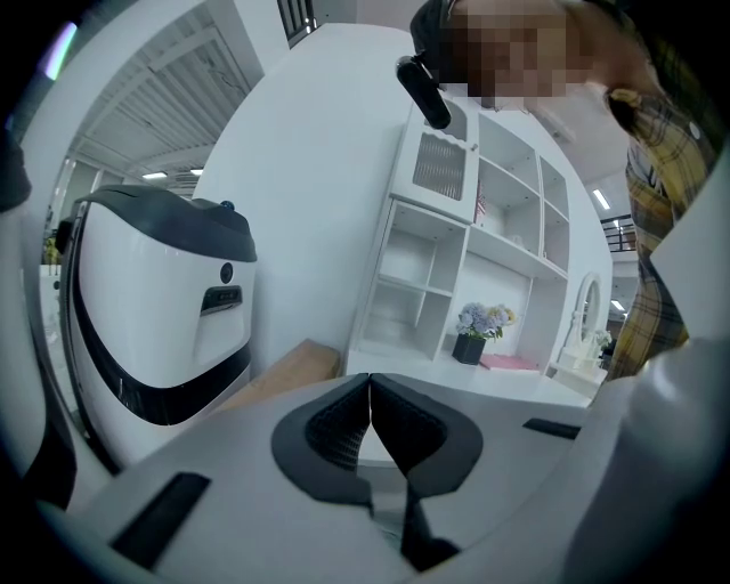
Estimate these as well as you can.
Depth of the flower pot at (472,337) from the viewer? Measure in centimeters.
59.5 cm
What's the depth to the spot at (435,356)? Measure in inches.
21.0 in
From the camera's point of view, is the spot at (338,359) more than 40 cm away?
yes
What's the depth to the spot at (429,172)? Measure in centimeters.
48.9 cm
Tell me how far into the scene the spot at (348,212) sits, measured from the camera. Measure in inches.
28.6 in
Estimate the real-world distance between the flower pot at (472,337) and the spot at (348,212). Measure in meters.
0.737 m
